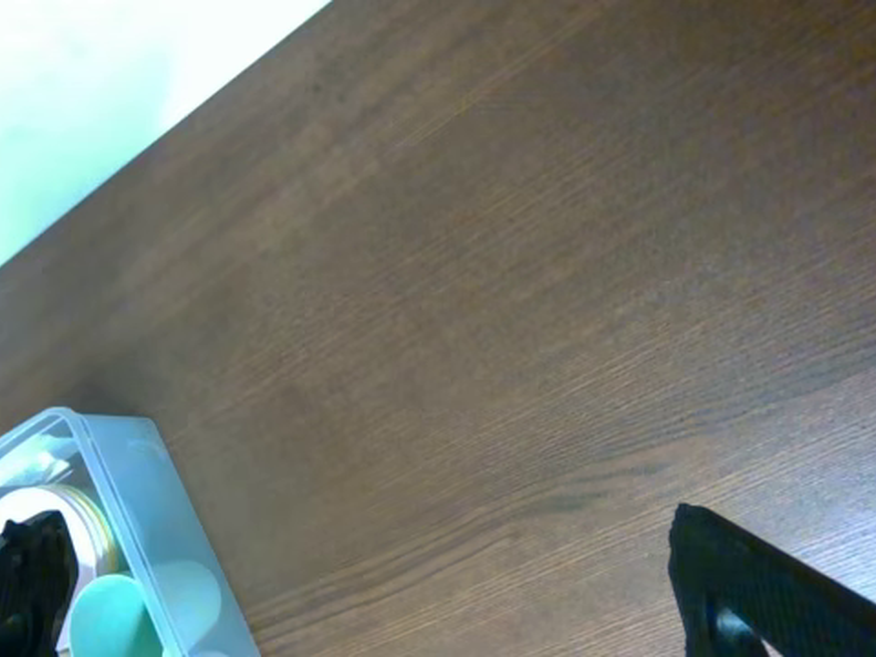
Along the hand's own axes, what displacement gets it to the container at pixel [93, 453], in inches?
7.1 to the left, 6.8 down, 10.0 forward
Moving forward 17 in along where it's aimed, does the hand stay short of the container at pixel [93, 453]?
no
